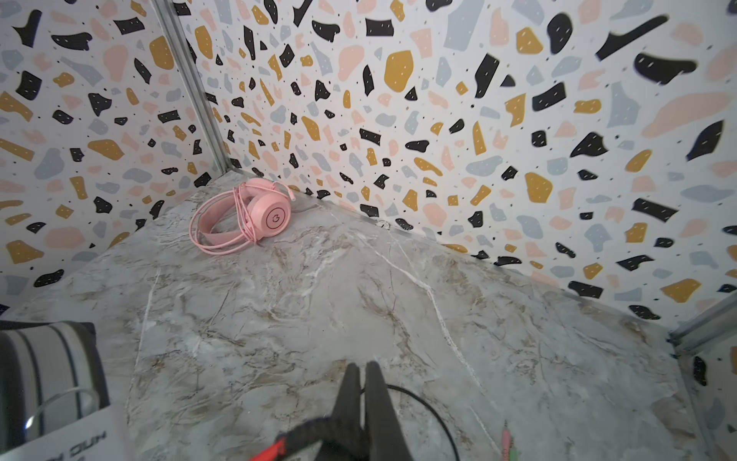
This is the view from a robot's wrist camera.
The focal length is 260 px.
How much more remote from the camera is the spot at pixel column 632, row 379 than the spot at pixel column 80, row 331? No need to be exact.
approximately 26 cm

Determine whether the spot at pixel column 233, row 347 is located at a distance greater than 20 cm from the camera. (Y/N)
Y

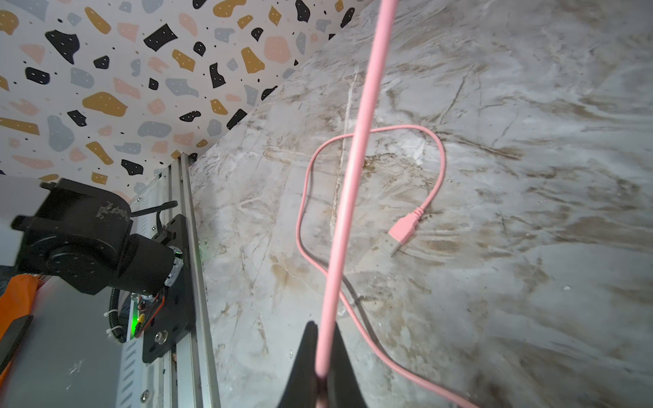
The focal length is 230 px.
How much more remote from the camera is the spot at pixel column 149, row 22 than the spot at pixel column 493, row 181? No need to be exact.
approximately 22 cm

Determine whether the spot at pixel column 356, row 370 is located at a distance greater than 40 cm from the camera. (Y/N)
N

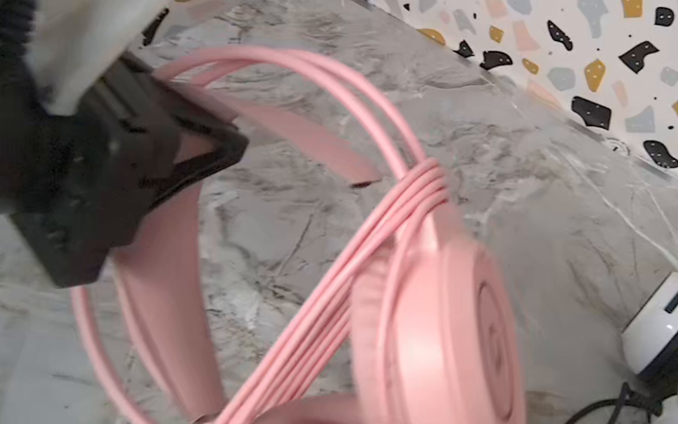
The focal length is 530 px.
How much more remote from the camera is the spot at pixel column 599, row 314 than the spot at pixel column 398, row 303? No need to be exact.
approximately 28 cm

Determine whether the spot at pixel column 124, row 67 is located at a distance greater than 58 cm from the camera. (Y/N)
N

